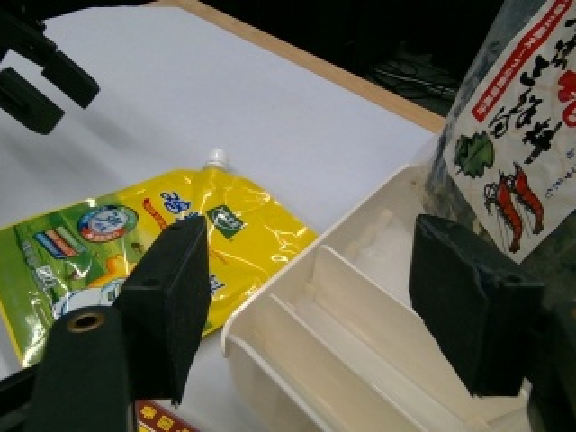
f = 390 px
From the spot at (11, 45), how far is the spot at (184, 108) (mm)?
173 millimeters
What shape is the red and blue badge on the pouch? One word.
Round
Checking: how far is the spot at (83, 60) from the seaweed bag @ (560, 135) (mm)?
500 millimeters
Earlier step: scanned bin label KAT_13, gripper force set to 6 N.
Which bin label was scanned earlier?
The bin label scanned earlier was KAT_13.
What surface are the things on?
They are on a white tabletop with a wooden edge.
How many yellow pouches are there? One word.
One
